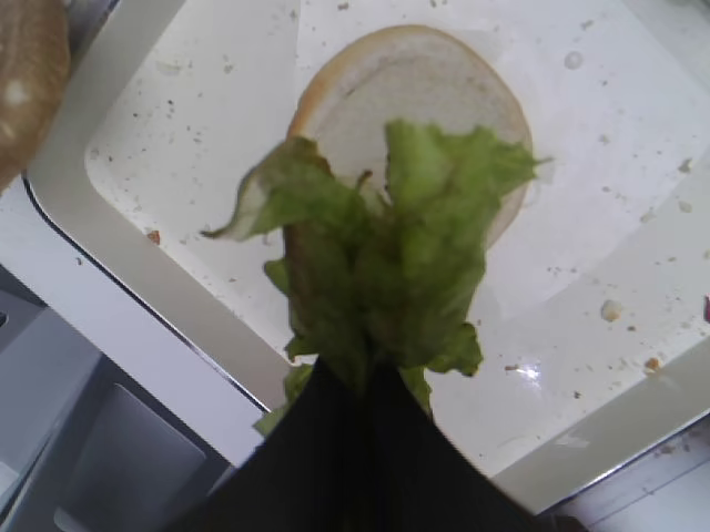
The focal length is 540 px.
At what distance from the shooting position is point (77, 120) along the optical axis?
0.215 meters

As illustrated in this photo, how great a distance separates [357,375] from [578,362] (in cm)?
15.7

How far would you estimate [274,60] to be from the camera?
0.679 feet

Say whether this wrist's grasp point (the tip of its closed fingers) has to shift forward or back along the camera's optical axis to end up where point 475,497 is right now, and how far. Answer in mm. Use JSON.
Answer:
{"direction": "back", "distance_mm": 51}

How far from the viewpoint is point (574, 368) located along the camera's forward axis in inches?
9.07

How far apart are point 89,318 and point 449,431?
0.180 m

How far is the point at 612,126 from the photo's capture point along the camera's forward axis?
197mm

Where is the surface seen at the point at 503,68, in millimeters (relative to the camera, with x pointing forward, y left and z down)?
(196, -52, -65)

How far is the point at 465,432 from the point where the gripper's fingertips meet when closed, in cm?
14.9

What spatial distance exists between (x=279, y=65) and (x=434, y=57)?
0.060 meters

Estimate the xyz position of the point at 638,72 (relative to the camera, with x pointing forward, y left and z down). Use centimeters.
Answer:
(19.0, -9.8, -6.2)

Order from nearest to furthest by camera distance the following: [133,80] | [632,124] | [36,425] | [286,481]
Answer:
[286,481], [632,124], [133,80], [36,425]

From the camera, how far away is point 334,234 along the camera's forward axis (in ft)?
0.354

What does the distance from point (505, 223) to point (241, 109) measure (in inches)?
4.40

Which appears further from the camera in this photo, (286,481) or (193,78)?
(193,78)

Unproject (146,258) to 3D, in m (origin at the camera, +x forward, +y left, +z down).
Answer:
(0.235, 0.091, 0.004)

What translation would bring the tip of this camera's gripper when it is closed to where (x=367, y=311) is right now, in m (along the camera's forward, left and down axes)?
(-0.010, -0.002, -0.020)

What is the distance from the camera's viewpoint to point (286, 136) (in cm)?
20.2

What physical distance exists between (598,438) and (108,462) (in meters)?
0.402

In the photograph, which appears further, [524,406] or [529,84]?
[524,406]

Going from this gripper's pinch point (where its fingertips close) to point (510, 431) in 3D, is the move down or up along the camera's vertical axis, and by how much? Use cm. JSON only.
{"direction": "down", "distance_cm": 4.9}

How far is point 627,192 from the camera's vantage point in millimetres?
204

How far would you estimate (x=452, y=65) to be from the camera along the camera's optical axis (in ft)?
0.609

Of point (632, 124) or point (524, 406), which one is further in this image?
point (524, 406)

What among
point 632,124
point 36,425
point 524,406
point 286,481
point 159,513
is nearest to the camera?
point 286,481

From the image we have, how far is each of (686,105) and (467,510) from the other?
0.182m

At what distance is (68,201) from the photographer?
0.735 ft
